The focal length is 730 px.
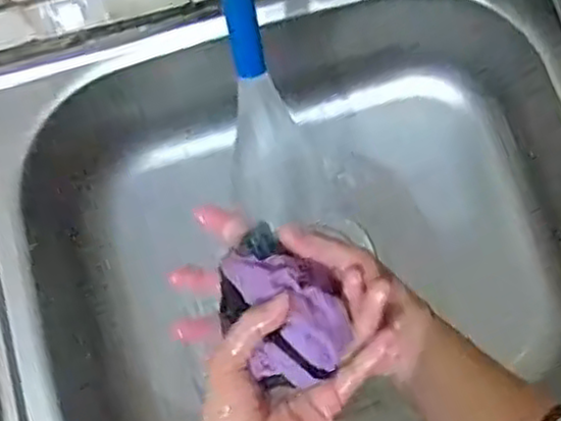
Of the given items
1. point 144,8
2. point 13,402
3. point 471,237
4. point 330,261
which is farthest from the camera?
point 471,237

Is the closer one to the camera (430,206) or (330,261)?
(330,261)

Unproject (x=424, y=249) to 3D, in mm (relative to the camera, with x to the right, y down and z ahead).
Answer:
(135, 36, 676)

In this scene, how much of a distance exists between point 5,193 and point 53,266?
66 mm

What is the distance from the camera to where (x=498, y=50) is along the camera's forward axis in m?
0.62

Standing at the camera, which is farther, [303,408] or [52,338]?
[52,338]

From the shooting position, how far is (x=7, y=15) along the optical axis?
0.58m

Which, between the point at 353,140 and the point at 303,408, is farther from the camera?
the point at 353,140

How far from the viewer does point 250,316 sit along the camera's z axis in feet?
1.43

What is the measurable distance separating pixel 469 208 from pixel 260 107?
0.974 feet

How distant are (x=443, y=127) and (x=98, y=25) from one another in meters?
0.31

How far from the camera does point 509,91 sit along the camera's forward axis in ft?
2.05

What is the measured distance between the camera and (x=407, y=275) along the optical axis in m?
0.68

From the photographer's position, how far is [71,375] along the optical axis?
55.9 cm

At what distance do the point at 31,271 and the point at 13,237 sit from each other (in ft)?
0.10

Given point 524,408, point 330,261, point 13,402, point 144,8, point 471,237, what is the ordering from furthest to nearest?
point 471,237 > point 144,8 > point 13,402 > point 330,261 > point 524,408

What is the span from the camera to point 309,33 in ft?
2.23

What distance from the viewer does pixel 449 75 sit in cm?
66.1

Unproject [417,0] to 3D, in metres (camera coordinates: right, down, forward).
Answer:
(0.119, -0.181, 0.645)

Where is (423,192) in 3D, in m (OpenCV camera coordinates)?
(0.134, -0.017, 0.680)

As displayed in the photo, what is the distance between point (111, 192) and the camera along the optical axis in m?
0.70

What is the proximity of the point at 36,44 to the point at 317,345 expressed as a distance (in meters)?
0.34

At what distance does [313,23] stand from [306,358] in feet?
1.16
